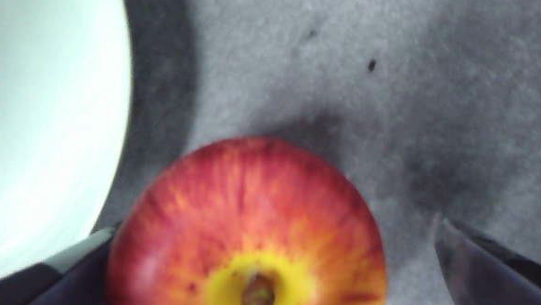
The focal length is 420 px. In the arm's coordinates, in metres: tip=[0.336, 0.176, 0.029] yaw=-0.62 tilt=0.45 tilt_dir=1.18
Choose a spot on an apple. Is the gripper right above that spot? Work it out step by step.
Apple: at (249, 248)
Where the gripper would land: (291, 225)
Offset right in the image ≈ -0.004 m
Offset up in the image ≈ 0.001 m
Image right, in the arm's axes = (cos(yaw), sin(yaw)) = (cos(-0.62), sin(-0.62)) = (0.814, -0.581)
Image up, in the arm's axes = (-sin(yaw), cos(yaw)) = (0.581, 0.814)
Move = offset right * image right + offset up * image up = -0.004 * (0.814, -0.581) + 0.001 * (0.581, 0.814) = (-0.003, 0.003) m
Target = tip + move = (0.336, 0.176) + (-0.003, 0.003) = (0.333, 0.179) m
Length of the move = sqrt((-0.003)^2 + 0.003^2) = 0.004 m
Lined up (within 0.02 m)? 0.004 < 0.02, so yes
